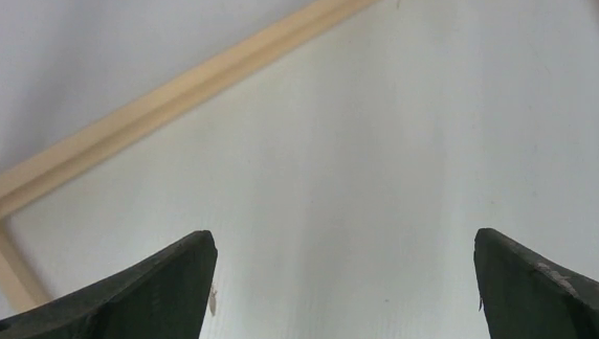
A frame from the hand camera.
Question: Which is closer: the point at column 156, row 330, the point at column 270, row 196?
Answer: the point at column 156, row 330

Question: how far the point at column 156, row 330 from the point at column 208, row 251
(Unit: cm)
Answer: 4.4cm

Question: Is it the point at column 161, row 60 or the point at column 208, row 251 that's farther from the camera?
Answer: the point at column 161, row 60

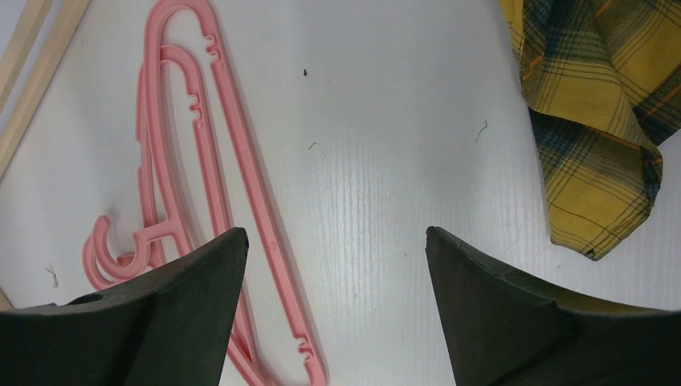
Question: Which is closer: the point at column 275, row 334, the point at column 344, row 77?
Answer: the point at column 344, row 77

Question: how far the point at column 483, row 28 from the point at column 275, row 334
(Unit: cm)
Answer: 32.0cm

